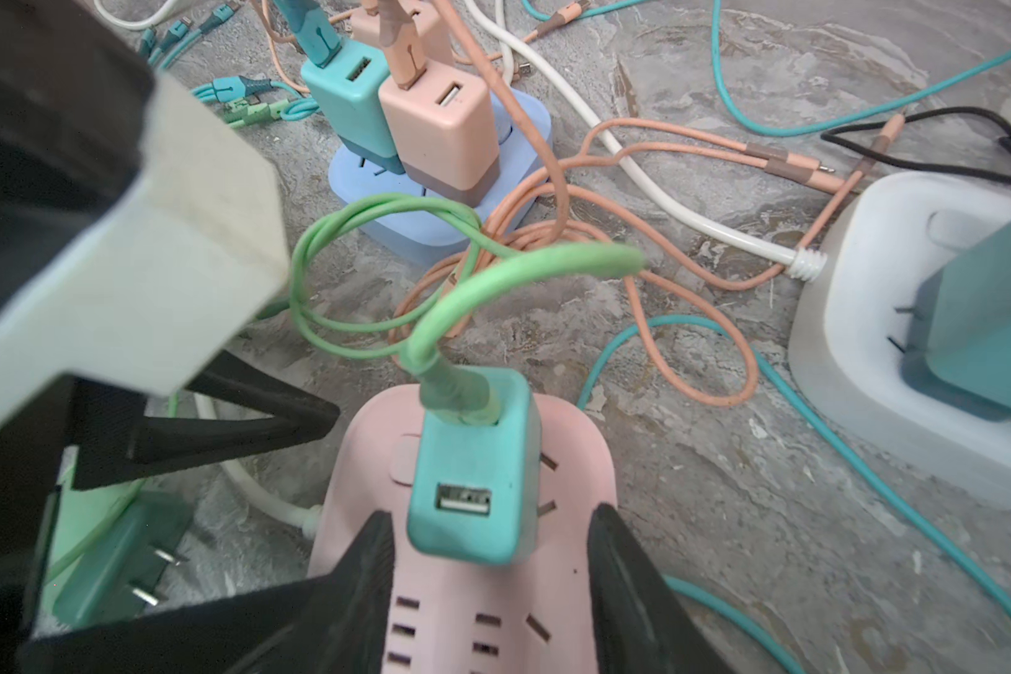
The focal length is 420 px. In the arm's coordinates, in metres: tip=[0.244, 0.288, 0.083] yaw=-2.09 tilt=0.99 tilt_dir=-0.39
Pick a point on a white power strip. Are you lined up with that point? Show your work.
White power strip: at (921, 215)
Where the gripper would land if it went straight down: (476, 530)
Error right in the image ≈ 0.159 m
Error up in the image ≈ 0.095 m
Image right, in the arm's axes = (cos(yaw), sin(yaw)) = (cos(-2.09), sin(-2.09)) = (-0.496, -0.868)
Image up, in the arm's axes = (-sin(yaw), cos(yaw)) = (0.868, -0.496)
Move = error right × image right + error up × image up = 0.159 × (-0.496, -0.868) + 0.095 × (0.868, -0.496) = (0.004, -0.185) m
Goal = tip + move = (0.244, 0.288) + (0.004, -0.185) = (0.248, 0.103) m
Distance to move = √(0.004² + (-0.185)²) = 0.185 m
Lined up (within 0.02 m)? 0.185 ≥ 0.02, so no
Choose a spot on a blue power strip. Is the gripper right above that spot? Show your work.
Blue power strip: at (413, 235)
Where the gripper would land if it went straight down: (476, 530)
Error right in the image ≈ -0.036 m
Error up in the image ≈ 0.112 m
Image right, in the arm's axes = (cos(yaw), sin(yaw)) = (cos(-2.09), sin(-2.09)) = (-0.496, -0.868)
Image up, in the arm's axes = (-sin(yaw), cos(yaw)) = (0.868, -0.496)
Move = error right × image right + error up × image up = -0.036 × (-0.496, -0.868) + 0.112 × (0.868, -0.496) = (0.115, -0.024) m
Goal = tip + move = (0.244, 0.288) + (0.115, -0.024) = (0.359, 0.264) m
Distance to move = √(0.115² + (-0.024)²) = 0.117 m
Lined up (within 0.02 m)? 0.117 ≥ 0.02, so no
